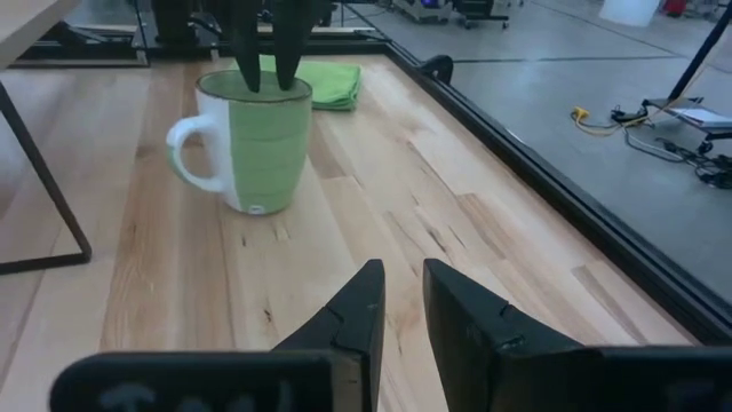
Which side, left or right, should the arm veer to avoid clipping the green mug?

right

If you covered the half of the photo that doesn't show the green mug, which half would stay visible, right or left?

left

